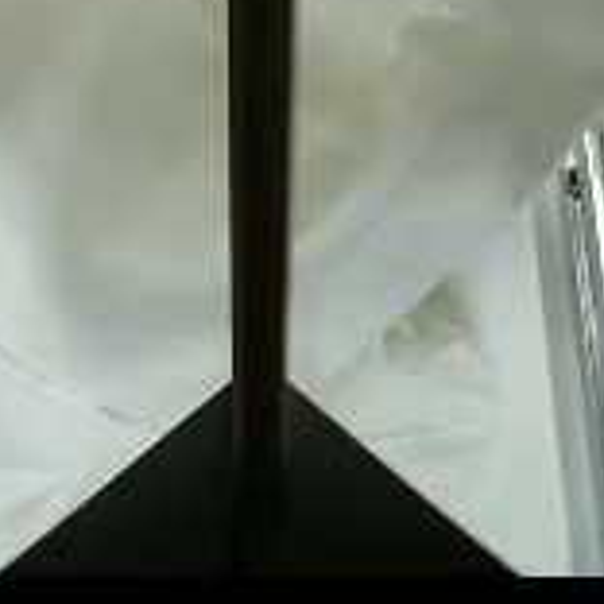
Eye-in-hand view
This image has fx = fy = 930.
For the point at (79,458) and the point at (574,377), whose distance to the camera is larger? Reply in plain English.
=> It would be the point at (574,377).
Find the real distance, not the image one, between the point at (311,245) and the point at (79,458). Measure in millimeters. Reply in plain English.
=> It's about 90 mm.
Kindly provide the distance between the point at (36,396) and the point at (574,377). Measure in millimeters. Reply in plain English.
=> That's roughly 182 mm.
